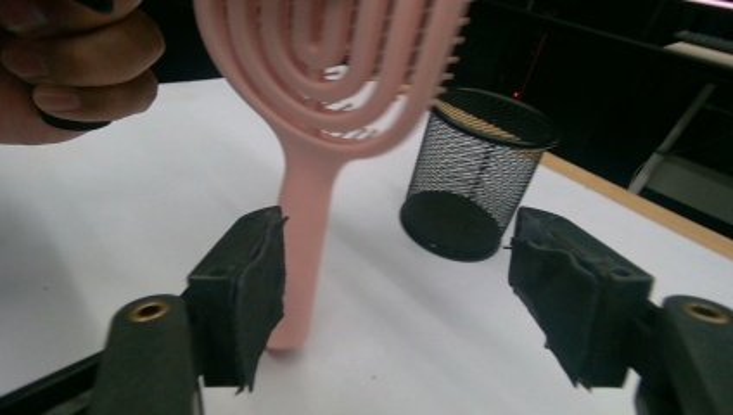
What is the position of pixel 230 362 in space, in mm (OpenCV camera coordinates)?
(-25, 29, 69)

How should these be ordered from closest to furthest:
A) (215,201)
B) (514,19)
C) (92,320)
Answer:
1. (92,320)
2. (215,201)
3. (514,19)

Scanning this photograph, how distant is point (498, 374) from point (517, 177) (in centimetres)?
12.0

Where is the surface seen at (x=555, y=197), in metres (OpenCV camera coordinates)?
(0.192, -0.011, 0.376)

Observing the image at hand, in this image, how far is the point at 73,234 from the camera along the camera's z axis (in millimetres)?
228

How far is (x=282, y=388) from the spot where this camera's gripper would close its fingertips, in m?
0.11

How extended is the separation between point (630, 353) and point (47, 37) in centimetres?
17.8

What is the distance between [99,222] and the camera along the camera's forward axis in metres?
0.24

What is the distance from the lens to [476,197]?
24.4 cm

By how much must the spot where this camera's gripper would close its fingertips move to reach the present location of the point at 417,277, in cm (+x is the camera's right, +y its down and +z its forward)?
(2.6, 3.8, 14.0)

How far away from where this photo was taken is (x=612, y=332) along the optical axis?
0.233ft

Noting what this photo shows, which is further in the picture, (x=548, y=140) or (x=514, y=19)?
(x=514, y=19)

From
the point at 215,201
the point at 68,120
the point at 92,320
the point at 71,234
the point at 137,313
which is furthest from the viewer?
the point at 215,201

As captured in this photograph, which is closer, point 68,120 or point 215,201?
point 68,120

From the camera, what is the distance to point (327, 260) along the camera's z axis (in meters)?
0.25

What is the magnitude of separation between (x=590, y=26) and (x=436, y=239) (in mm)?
1462

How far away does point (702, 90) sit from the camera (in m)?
1.23

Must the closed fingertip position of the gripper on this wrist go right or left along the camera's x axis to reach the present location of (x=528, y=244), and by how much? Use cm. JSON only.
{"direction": "right", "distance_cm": 3.1}

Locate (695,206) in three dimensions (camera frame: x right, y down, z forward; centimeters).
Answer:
(121.3, -0.7, 136.4)

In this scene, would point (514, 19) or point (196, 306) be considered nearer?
point (196, 306)

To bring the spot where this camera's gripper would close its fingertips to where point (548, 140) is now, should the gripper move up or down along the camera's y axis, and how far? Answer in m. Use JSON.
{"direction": "up", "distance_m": 0.051}

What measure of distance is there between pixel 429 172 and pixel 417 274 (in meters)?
0.07

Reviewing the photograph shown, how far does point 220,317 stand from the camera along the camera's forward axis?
0.07 metres

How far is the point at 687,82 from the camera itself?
1260 mm

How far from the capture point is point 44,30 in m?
0.12

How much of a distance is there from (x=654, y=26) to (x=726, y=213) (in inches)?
27.65

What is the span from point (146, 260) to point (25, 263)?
0.06m
